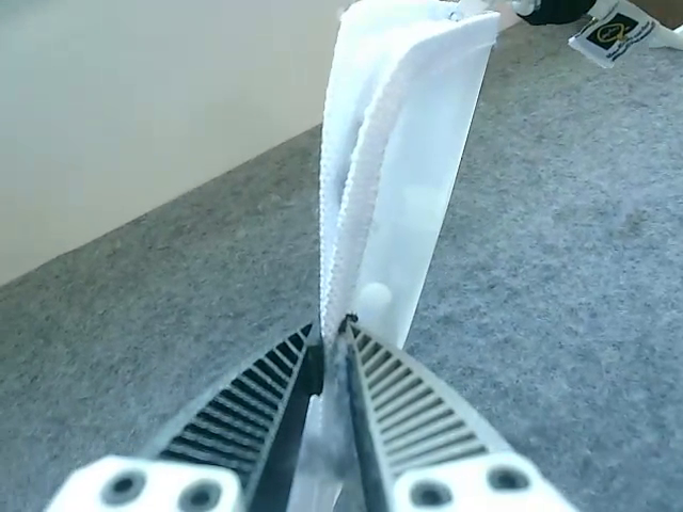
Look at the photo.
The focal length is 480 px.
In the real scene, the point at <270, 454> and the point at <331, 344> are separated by 4.6 cm, point to point.
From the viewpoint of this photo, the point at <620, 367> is 31.2 cm away.
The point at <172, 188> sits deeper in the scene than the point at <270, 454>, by 58.7 cm.
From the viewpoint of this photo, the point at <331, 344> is 12.9 cm away.
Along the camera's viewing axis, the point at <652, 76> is 54.8 cm out.
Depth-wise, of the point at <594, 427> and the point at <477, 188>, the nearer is the point at <594, 427>.
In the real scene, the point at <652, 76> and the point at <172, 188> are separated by 61.2 cm, point to point.
